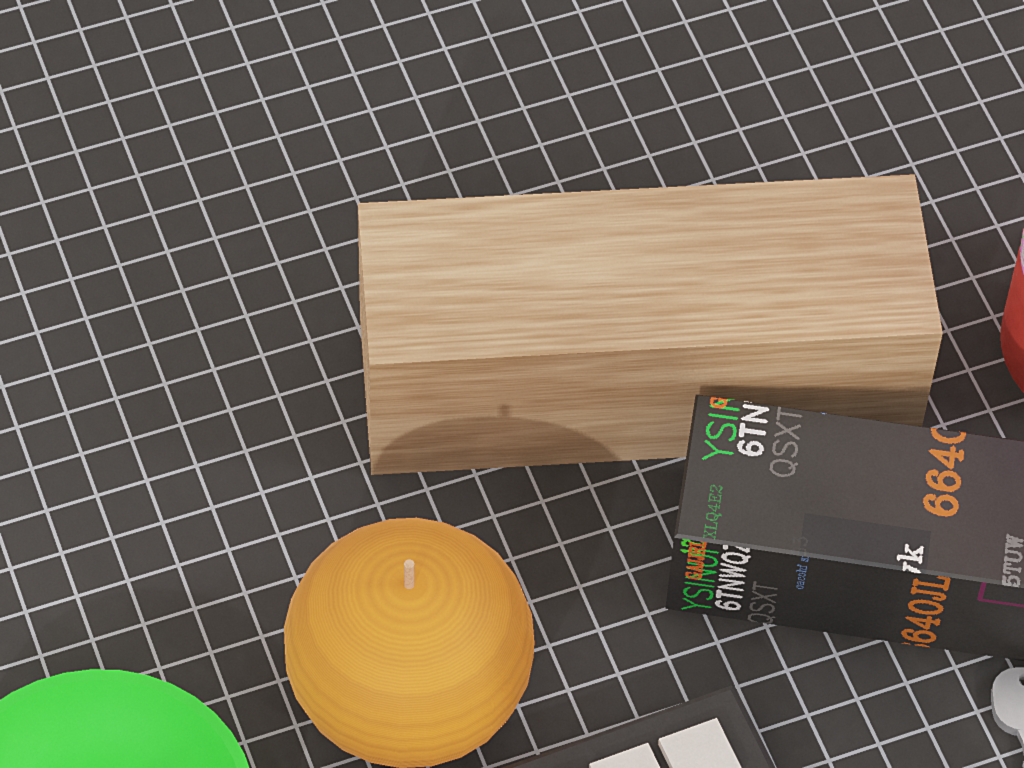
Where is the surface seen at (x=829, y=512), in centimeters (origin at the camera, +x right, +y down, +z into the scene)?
(8.1, 3.3, 93.8)

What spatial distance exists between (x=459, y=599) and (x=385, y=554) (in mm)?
22

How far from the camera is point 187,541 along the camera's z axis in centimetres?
97.3

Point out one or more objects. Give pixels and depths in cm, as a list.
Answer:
- block [636, 316]: 95.1 cm

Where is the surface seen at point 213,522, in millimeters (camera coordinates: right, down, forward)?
(-79, 37, 976)

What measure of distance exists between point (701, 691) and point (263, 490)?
0.427 ft

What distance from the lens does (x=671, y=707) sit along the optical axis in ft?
3.069

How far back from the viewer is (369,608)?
89.8cm

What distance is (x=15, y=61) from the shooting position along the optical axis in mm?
1059

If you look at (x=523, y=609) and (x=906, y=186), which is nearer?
(x=523, y=609)

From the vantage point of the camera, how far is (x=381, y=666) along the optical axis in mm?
894

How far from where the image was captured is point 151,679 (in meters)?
0.928

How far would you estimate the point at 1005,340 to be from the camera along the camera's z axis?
1007 mm

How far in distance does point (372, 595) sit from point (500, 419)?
0.282ft

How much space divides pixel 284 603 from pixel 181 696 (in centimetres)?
5.0

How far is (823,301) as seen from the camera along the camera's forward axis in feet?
3.132
